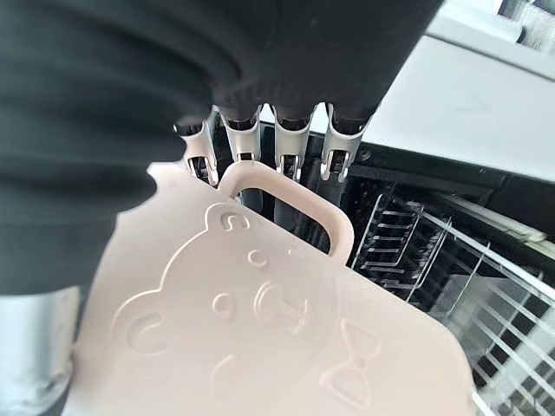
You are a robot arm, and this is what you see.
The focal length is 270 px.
(1) In this picture, how far from the camera is point (x=228, y=370)?
Solution: Close to 7.0 centimetres.
(2) For this image, determine the depth of point (x=326, y=396).
Solution: 7.4 centimetres, roughly.
(3) Depth of point (x=124, y=362) from the viewer?
Solution: Estimated at 6.6 centimetres.
